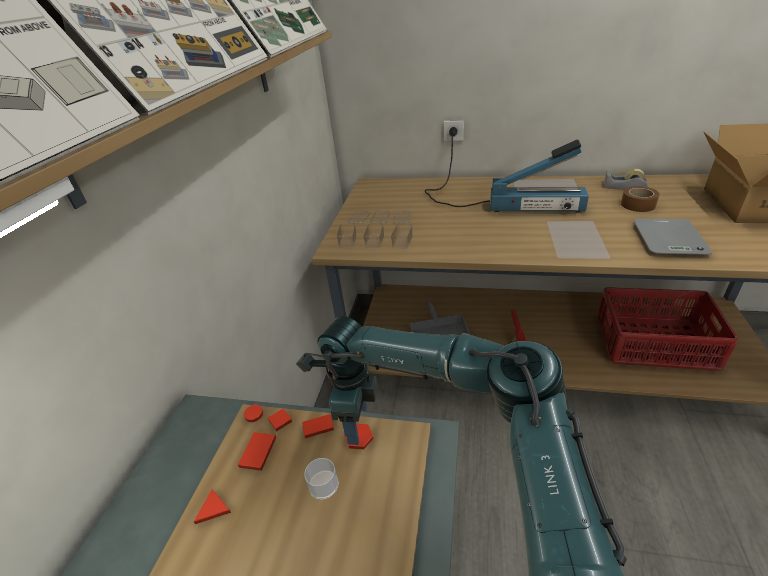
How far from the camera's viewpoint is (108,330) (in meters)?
0.809

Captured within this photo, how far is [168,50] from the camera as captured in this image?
0.692 m

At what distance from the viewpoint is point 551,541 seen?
0.390 m

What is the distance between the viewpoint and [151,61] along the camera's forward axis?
0.652 m

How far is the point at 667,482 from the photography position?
5.215 ft

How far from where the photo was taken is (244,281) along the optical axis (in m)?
1.280

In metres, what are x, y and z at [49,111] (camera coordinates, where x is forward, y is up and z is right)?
(0.493, 0.197, -0.374)

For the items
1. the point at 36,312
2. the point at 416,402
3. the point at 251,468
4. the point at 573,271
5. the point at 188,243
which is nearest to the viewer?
the point at 36,312

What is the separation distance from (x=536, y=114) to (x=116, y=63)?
5.201 ft

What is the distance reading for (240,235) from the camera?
1248 millimetres

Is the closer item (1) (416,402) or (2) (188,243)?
(2) (188,243)

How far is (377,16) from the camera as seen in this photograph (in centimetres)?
167.9

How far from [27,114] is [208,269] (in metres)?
0.652

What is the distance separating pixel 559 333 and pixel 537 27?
1.216 m

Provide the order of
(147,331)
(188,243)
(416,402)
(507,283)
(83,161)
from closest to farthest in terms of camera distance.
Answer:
(83,161)
(147,331)
(188,243)
(416,402)
(507,283)

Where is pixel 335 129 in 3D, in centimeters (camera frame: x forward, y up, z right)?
(197.0, 70.8, -21.7)

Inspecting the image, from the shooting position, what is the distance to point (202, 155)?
3.487 ft

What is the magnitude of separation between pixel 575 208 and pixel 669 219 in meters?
0.296

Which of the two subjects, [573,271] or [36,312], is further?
[573,271]

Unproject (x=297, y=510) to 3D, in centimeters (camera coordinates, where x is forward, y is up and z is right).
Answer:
(75.7, -38.2, -14.9)

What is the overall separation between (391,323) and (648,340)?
1058 millimetres

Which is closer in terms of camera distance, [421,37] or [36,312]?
[36,312]

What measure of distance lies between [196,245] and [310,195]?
30.19 inches
